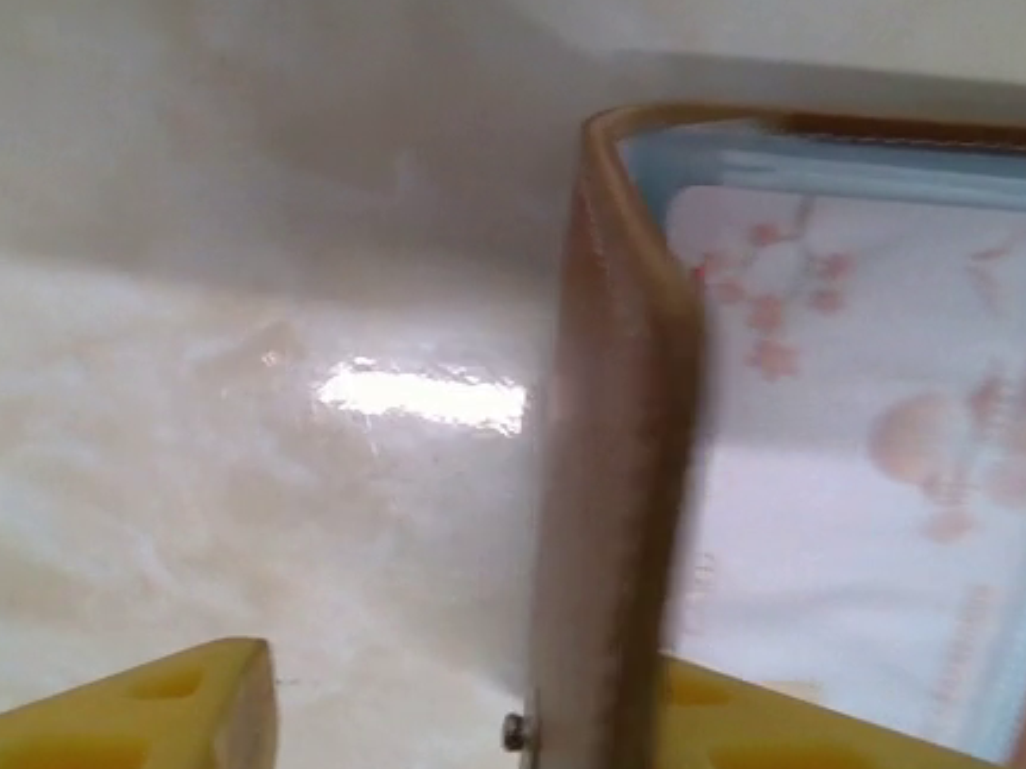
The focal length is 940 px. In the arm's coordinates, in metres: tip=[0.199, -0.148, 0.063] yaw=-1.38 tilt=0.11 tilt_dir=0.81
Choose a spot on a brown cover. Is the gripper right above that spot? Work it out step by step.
Brown cover: at (605, 765)
Going straight down, the gripper lands at: (452, 446)
Gap right in the image ≈ 0.014 m
Gap up in the image ≈ 0.013 m (as if seen from straight overhead; perspective puts the point's pixel below the landing spot)
Image right, in the arm's axes = (cos(yaw), sin(yaw)) = (cos(-1.38), sin(-1.38)) = (0.190, -0.982)
Image up, in the arm's axes = (-sin(yaw), cos(yaw)) = (0.982, 0.190)
Move = gap right * image right + gap up * image up = 0.014 * (0.190, -0.982) + 0.013 * (0.982, 0.190) = (0.015, -0.011) m
Target = tip + move = (0.199, -0.148) + (0.015, -0.011) = (0.214, -0.159) m
Length of the move = sqrt(0.015^2 + (-0.011)^2) = 0.019 m
Lined up (within 0.02 m)? 0.019 < 0.02, so yes
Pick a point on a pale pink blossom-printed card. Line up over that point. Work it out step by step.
Pale pink blossom-printed card: at (917, 351)
Going straight down, the gripper lands at: (452, 446)
Gap right in the image ≈ 0.063 m
Gap up in the image ≈ 0.019 m
Image right, in the arm's axes = (cos(yaw), sin(yaw)) = (cos(-1.38), sin(-1.38)) = (0.190, -0.982)
Image up, in the arm's axes = (-sin(yaw), cos(yaw)) = (0.982, 0.190)
Move = gap right * image right + gap up * image up = 0.063 * (0.190, -0.982) + 0.019 * (0.982, 0.190) = (0.031, -0.058) m
Target = tip + move = (0.199, -0.148) + (0.031, -0.058) = (0.230, -0.206) m
Length of the move = sqrt(0.031^2 + (-0.058)^2) = 0.066 m
Already lined up (within 0.02 m)? 0.066 >= 0.02, so no
